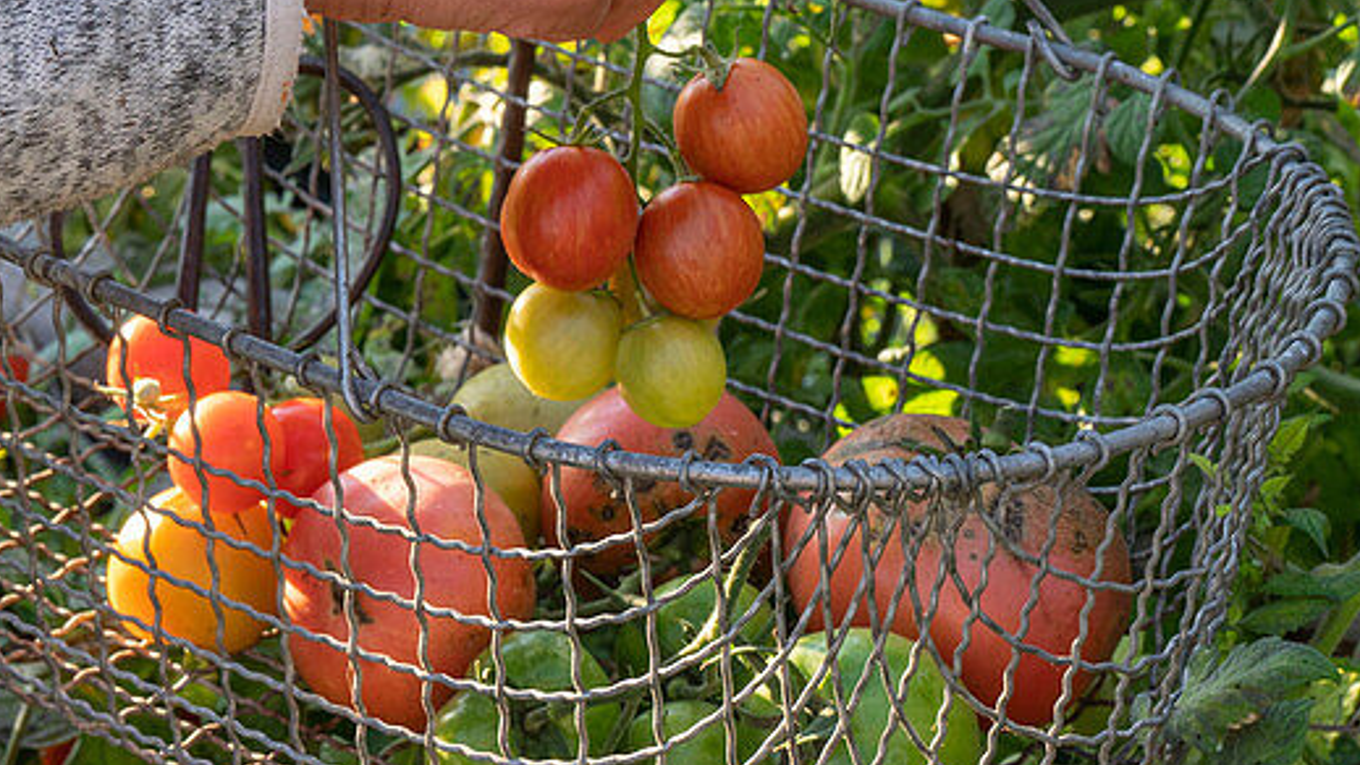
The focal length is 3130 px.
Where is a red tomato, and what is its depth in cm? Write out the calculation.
Pixel: (643, 501)
Edge pixels: (543, 522), (763, 430)
Size in pixels = sqrt((763 - 543)**2 + (522 - 430)**2) = 238 px
True size ~ 7.4 cm
Distance from the camera = focal length * true size / size in pixels = 3130 * 7.4 / 238 = 97.3 cm
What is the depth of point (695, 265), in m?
0.938
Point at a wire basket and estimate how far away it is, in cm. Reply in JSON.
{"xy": [648, 561], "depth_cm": 87.1}
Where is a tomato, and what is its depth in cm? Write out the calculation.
Pixel: (399, 585)
Edge pixels: (326, 700), (467, 470)
Size in pixels = sqrt((467 - 326)**2 + (700 - 470)**2) = 270 px
True size ~ 7.7 cm
Distance from the camera = focal length * true size / size in pixels = 3130 * 7.7 / 270 = 89.3 cm
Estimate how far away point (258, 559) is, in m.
0.921
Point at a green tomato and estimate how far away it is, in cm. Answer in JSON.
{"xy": [876, 742], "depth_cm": 85.1}
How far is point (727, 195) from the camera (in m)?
0.948
